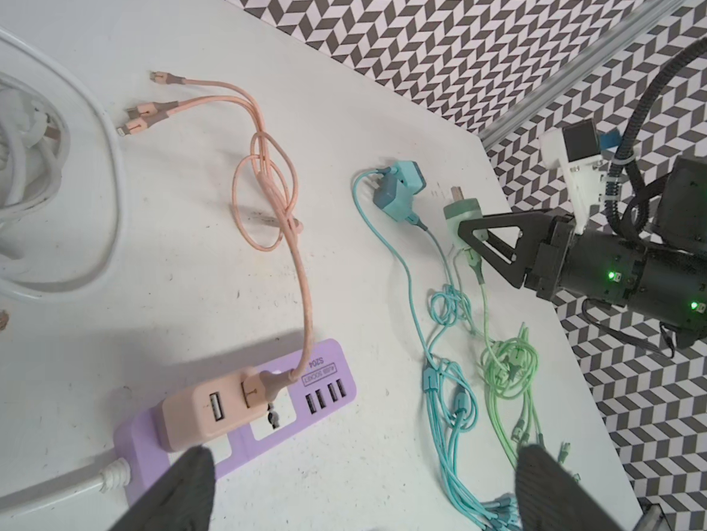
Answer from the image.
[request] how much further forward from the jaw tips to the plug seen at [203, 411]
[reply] The forward distance from the fingertips along the gripper's axis to the plug seen at [203, 411] is 7.8 cm.
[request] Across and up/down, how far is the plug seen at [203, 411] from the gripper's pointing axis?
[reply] To line the gripper up with the plug seen at [203, 411] in its own frame, it should move 7.4 cm left and 6.9 cm down.
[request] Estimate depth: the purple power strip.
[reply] The camera sees the purple power strip at a depth of 30.1 cm.
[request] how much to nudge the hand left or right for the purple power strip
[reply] Relative to the jaws, the side-to-side position of the purple power strip is 2.4 cm left.
